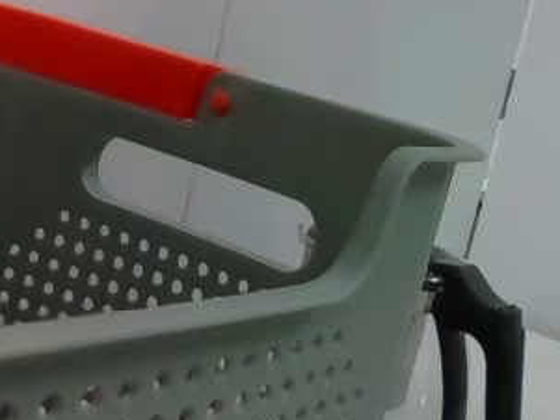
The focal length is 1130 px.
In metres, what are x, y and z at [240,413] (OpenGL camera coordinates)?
(-0.009, -0.049, -0.273)

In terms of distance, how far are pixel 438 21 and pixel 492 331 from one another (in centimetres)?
35.0

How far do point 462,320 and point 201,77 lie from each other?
181 millimetres

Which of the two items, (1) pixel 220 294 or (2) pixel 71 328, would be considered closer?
(2) pixel 71 328

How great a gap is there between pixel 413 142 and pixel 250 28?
293 millimetres

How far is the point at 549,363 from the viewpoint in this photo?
85.5 centimetres

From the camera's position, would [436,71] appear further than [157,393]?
Yes

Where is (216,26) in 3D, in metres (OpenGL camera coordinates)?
(-0.034, 0.099, -0.618)

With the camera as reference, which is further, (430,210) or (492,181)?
(492,181)

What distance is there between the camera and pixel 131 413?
0.785 feet

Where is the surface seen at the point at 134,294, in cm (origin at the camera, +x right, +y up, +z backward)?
(-5.6, -3.3, -44.7)

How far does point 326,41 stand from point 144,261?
0.297 m

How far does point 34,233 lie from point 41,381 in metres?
0.262

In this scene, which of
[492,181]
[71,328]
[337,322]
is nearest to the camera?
[71,328]

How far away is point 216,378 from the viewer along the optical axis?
26.1 centimetres

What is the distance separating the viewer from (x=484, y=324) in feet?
1.695

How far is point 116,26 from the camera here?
561 millimetres

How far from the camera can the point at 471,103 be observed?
893 mm

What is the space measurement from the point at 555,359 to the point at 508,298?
0.102m

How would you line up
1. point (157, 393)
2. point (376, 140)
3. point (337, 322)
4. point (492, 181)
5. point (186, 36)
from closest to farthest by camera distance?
point (157, 393) → point (337, 322) → point (376, 140) → point (186, 36) → point (492, 181)

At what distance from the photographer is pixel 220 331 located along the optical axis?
256 mm

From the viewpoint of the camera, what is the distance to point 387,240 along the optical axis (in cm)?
30.6

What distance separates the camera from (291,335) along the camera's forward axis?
0.925ft
